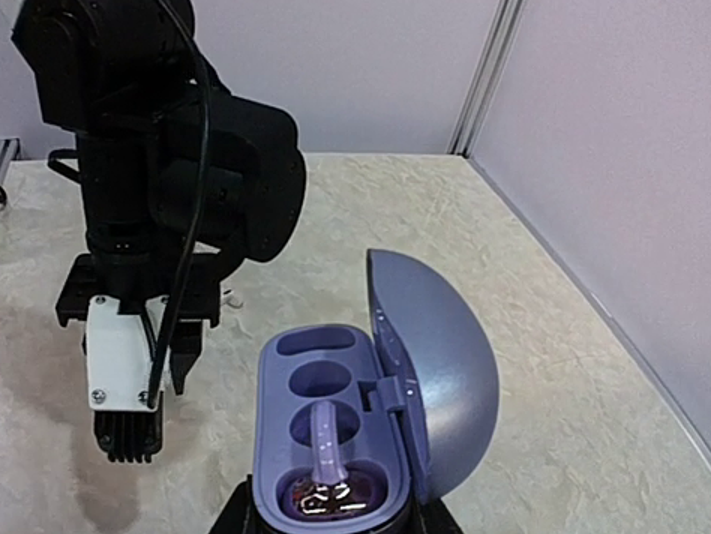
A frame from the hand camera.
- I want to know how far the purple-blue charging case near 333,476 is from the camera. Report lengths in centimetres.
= 8.0
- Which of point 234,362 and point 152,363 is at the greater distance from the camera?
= point 234,362
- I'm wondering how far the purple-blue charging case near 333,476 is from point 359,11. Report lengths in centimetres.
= 70.5
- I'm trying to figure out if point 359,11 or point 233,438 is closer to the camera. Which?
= point 233,438
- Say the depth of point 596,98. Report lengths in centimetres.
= 61.8
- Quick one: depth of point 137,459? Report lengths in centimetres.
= 23.5
